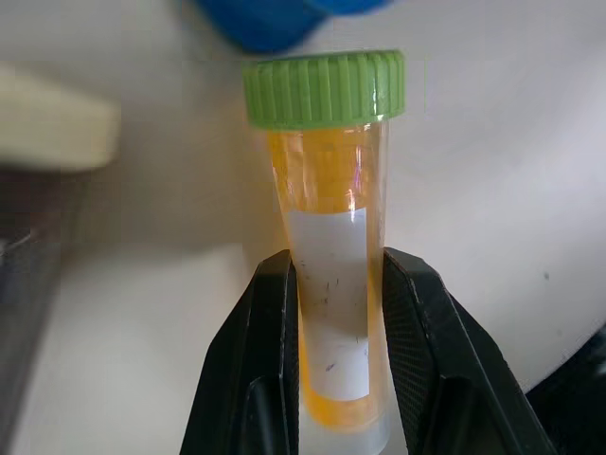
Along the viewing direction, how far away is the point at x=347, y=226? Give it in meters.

About 0.082 m.

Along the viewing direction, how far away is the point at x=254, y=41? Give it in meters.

About 0.095 m.

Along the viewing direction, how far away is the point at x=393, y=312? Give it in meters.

About 0.087 m.

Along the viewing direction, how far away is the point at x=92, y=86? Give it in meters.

About 0.086 m.

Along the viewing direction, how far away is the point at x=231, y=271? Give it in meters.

About 0.115 m.

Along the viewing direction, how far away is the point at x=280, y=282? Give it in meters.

About 0.080 m.

